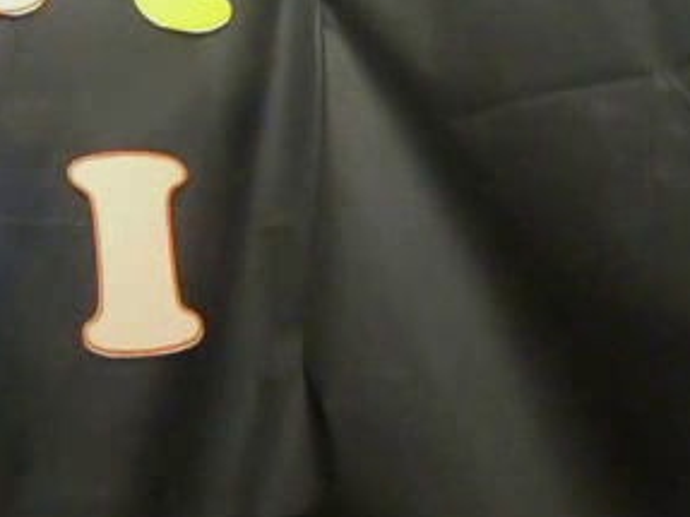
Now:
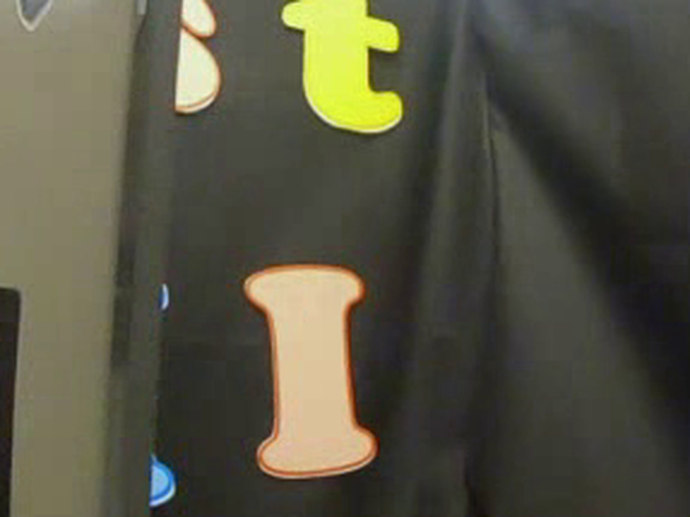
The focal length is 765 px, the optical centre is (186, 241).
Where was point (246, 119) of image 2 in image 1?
[74, 21]
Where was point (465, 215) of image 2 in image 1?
[296, 108]
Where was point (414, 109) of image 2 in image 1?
[247, 12]
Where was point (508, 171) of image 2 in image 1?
[336, 65]
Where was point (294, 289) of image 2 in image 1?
[116, 174]
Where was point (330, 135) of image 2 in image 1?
[158, 35]
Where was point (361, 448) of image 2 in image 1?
[189, 329]
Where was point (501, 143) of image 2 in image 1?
[330, 39]
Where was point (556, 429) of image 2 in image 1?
[384, 309]
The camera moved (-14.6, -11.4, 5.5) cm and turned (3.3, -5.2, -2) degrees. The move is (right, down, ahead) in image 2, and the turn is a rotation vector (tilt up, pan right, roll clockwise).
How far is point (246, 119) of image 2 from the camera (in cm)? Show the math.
Same point in image 1: (74, 21)
Lens distortion: too large to triangulate
Estimated depth ≈ 105.0 cm
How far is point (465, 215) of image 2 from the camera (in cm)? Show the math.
Same point in image 1: (296, 108)
Lens distortion: too large to triangulate
Estimated depth ≈ 112.2 cm
